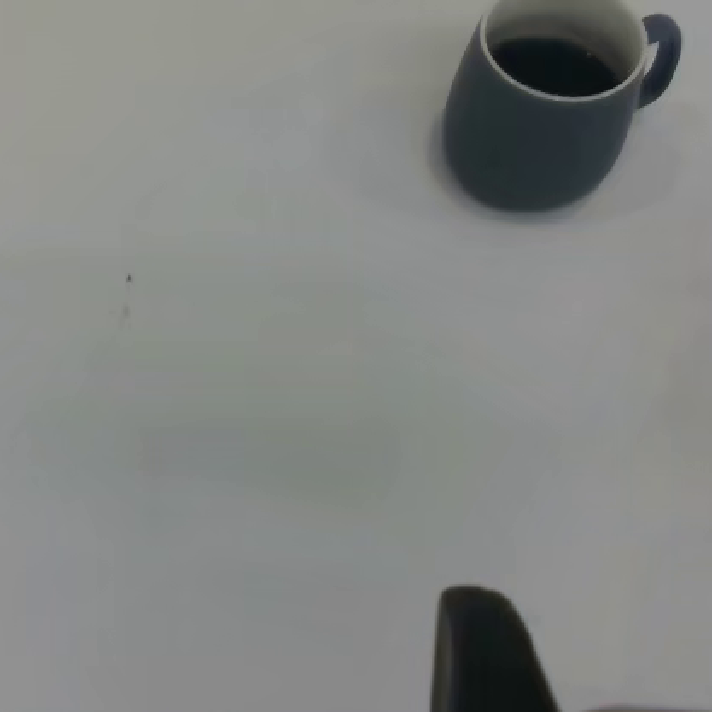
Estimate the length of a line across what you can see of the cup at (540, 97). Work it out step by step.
Actual size ≈ 8.9 cm
Endpoints: (459, 70), (629, 127)
Size in pixels = sqrt((629 - 459)^2 + (127 - 70)^2) = 179 px
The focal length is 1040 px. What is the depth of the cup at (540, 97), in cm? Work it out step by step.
Depth = focal length * actual size / size in pixels = 1040 * 8.9 / 179 = 51.7 cm
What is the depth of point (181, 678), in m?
0.461
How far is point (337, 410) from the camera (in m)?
0.514
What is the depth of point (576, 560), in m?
0.480
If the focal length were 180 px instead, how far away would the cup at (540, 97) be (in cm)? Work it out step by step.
Depth = focal length * actual size / size in pixels = 180 * 8.9 / 179 = 8.9 cm
